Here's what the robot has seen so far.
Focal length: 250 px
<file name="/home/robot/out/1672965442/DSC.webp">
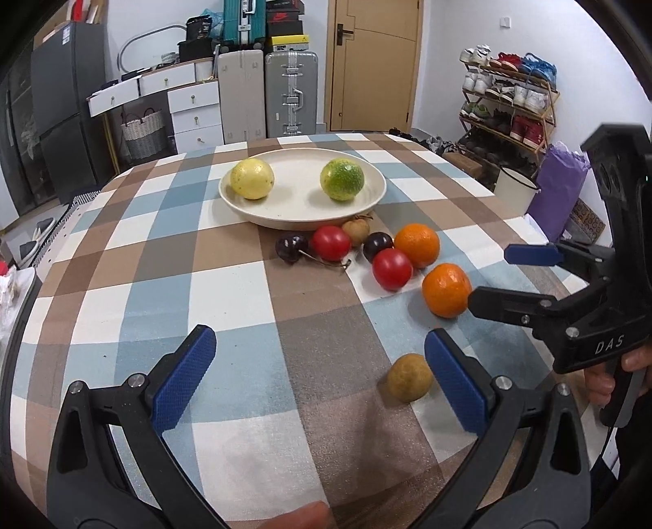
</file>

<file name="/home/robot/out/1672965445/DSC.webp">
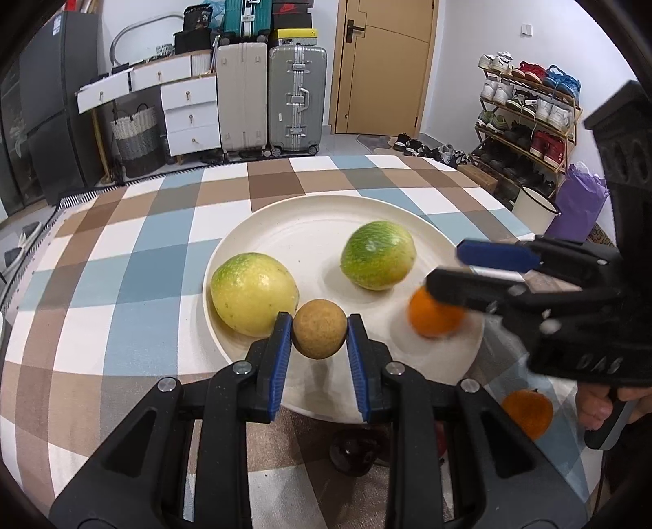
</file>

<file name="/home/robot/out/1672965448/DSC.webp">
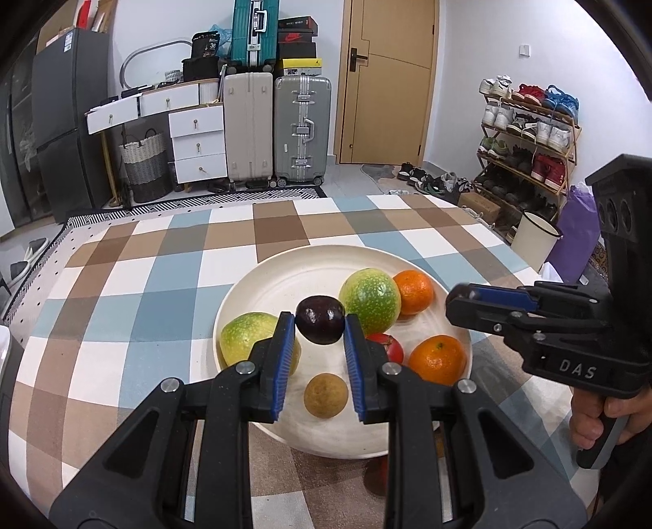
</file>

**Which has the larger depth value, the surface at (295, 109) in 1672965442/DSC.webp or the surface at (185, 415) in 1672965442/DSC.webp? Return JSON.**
{"value": "surface at (295, 109) in 1672965442/DSC.webp"}

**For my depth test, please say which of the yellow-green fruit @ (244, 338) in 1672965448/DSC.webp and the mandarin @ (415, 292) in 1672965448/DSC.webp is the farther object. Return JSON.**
{"value": "mandarin"}

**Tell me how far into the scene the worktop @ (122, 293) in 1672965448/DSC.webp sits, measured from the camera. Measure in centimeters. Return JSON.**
{"value_cm": 21}

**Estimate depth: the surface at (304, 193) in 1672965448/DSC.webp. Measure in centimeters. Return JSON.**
{"value_cm": 153}

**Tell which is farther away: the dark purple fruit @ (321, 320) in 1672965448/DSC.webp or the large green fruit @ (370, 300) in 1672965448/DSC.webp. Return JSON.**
{"value": "large green fruit"}

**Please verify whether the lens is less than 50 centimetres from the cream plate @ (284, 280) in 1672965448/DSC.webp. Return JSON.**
{"value": true}

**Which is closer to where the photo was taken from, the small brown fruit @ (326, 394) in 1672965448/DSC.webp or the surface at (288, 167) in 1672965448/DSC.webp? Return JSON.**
{"value": "small brown fruit @ (326, 394) in 1672965448/DSC.webp"}

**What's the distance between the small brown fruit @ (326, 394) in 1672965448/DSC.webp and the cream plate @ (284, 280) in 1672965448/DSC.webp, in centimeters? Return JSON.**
{"value_cm": 12}

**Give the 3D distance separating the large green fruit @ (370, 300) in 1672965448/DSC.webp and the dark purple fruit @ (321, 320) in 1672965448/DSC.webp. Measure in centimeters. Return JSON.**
{"value_cm": 6}

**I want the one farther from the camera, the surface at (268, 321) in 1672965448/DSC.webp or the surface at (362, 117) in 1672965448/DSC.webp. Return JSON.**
{"value": "surface at (362, 117) in 1672965448/DSC.webp"}

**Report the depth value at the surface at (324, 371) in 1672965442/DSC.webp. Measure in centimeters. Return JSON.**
{"value_cm": 14}

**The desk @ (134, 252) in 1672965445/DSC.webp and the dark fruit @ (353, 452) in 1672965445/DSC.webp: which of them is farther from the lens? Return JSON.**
{"value": "desk"}

